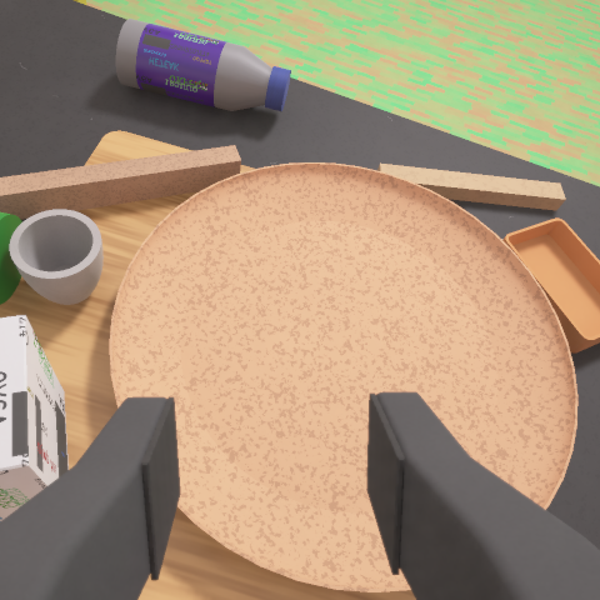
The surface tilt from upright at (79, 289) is 10°.
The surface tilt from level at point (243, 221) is 17°.
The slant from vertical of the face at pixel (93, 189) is 1°.
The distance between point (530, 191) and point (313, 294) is 7.6 inches.
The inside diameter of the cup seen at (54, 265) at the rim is 1.5 inches.
